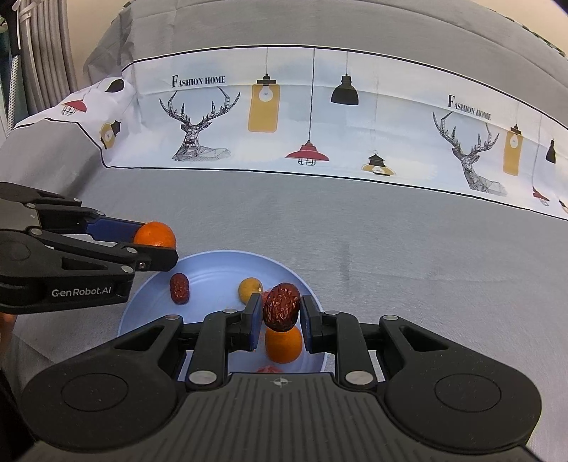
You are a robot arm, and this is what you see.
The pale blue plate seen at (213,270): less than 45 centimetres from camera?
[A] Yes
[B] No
A

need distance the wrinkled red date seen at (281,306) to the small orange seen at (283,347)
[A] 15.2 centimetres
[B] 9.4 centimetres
B

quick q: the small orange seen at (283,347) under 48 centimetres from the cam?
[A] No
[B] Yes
B

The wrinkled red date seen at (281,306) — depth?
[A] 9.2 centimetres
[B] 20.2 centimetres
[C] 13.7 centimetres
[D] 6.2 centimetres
C

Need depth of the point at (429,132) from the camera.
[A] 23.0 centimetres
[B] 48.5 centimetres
B

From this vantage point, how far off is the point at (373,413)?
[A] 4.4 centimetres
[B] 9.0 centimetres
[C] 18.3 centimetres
A

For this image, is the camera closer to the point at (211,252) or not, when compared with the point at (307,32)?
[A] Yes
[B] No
A

